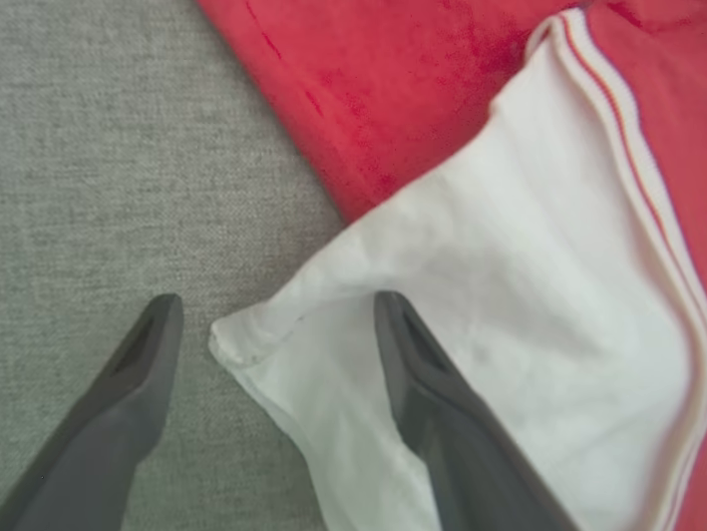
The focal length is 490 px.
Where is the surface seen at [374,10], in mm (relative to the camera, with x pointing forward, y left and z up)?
(125, -5, 64)

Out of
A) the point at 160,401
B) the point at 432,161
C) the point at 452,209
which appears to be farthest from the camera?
the point at 432,161

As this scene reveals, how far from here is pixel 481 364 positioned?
111 mm

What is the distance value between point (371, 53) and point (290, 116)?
26 millimetres

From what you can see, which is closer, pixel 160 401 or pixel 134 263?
pixel 160 401

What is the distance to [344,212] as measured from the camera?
0.405ft

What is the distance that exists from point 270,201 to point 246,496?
75 mm

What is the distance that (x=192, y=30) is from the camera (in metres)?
0.113

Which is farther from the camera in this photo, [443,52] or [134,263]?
[443,52]

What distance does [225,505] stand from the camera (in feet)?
0.384

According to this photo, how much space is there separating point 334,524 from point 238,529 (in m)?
0.025

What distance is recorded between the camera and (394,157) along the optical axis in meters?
0.124

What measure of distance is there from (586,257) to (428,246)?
39 millimetres

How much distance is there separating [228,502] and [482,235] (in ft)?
0.287

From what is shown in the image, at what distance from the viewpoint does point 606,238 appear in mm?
124

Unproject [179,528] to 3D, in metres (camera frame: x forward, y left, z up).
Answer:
(0.113, 0.042, -0.065)

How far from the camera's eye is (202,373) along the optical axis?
114 millimetres

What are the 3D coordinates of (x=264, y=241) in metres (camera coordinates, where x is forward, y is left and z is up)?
(0.119, 0.022, 0.006)

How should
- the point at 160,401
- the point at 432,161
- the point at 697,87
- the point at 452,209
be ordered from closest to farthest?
the point at 160,401 → the point at 452,209 → the point at 432,161 → the point at 697,87

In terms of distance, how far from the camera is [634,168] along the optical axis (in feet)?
0.420

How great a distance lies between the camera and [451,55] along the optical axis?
0.134 meters

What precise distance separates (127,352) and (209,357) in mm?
35

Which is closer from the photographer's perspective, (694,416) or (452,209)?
(452,209)
